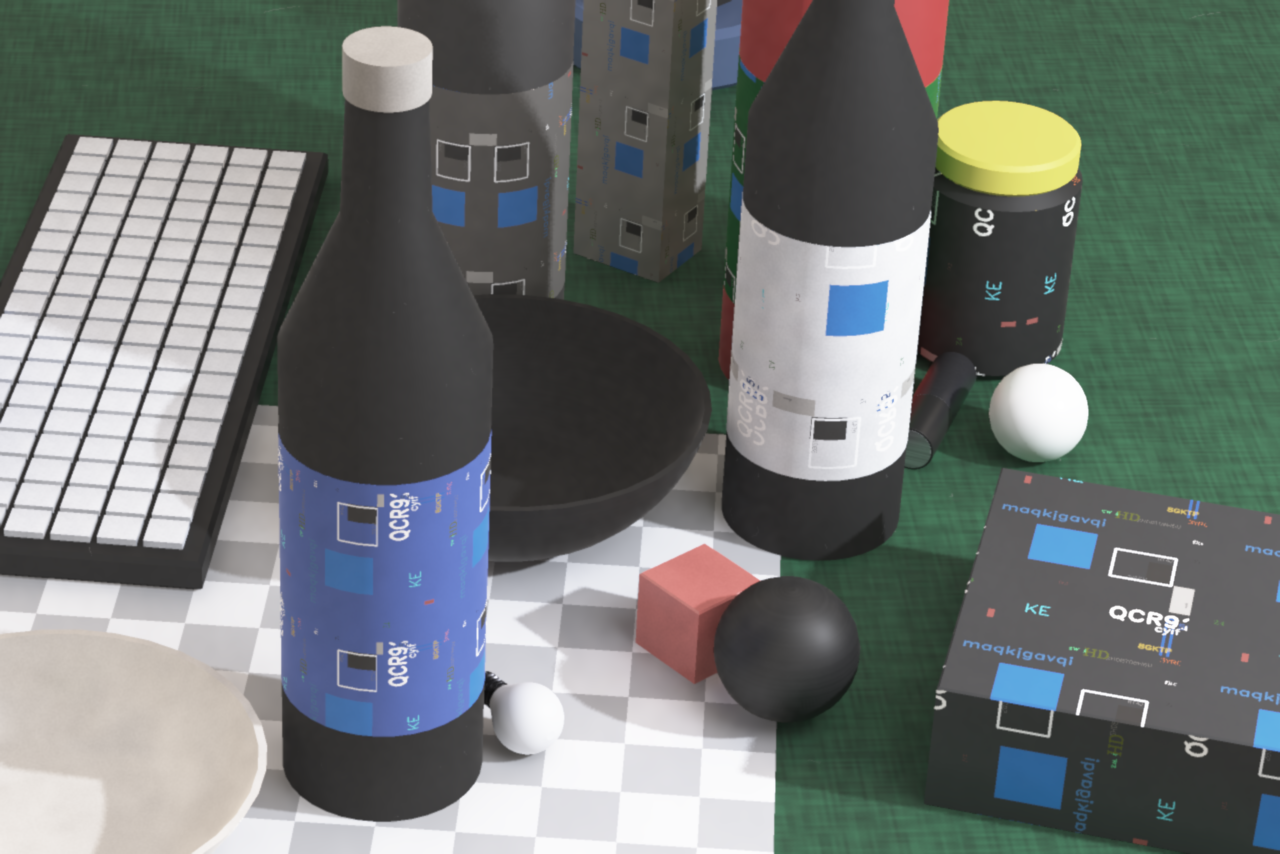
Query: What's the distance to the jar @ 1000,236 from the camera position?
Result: ~1.54 meters.
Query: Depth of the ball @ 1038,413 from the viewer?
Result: ~1.50 meters.
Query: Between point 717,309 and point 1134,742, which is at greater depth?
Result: Point 717,309.
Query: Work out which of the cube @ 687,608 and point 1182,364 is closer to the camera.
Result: The cube @ 687,608.
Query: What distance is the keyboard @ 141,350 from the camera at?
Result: ~1.54 meters.
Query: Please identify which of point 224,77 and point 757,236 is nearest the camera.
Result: Point 757,236.
